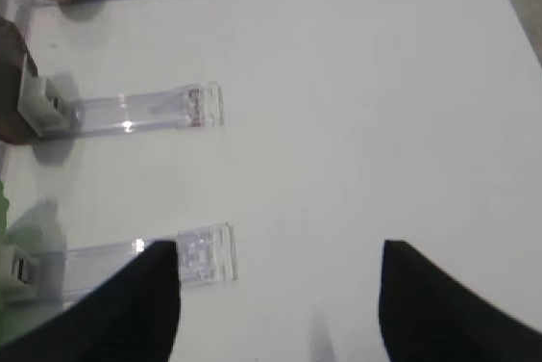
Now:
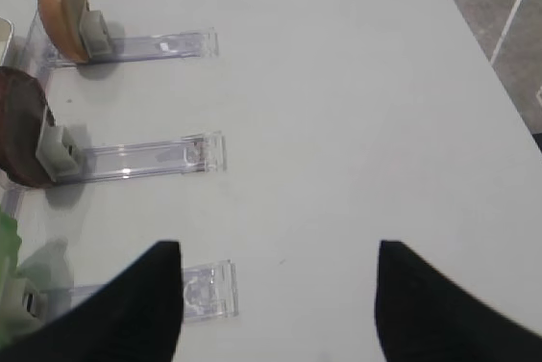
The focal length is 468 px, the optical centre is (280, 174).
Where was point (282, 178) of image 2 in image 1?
[283, 134]
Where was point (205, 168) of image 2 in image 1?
[200, 123]
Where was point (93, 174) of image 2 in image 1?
[82, 129]
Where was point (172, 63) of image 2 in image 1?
[163, 0]
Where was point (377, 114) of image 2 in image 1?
[386, 62]
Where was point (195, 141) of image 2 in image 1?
[190, 92]
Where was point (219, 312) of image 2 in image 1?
[218, 277]
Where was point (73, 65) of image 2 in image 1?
[55, 4]
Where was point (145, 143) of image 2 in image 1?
[136, 94]
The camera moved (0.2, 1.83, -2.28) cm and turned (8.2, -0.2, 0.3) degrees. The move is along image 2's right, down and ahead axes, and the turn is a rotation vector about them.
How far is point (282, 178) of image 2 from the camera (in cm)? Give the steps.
In image 1: (283, 134)
Lens distortion: small
With the camera's turn undone = (283, 134) rotated by (-8.2, 0.2, -0.3) degrees = (285, 201)
Parallax in y = 201 − 178 = 23 px
Pixels from centre = 201 − 174 = 27 px
Depth = (focal length × move down − pixels from centre × move ahead) ÷ parallax = (468 × 1.83 − 27 × (-2.28)) ÷ 23 = (856.44 − (-61.56)) ÷ 23 = 918 ÷ 23 = 39.9 cm
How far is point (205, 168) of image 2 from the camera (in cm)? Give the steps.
In image 1: (200, 123)
Lens distortion: small
With the camera's turn undone = (200, 123) rotated by (-8.2, 0.2, -0.3) degrees = (202, 191)
Parallax in y = 191 − 168 = 23 px
Pixels from centre = 191 − 174 = 17 px
Depth = (focal length × move down − pixels from centre × move ahead) ÷ parallax = (468 × 1.83 − 17 × (-2.28)) ÷ 23 = (856.44 − (-38.76)) ÷ 23 = 895.2 ÷ 23 = 38.9 cm
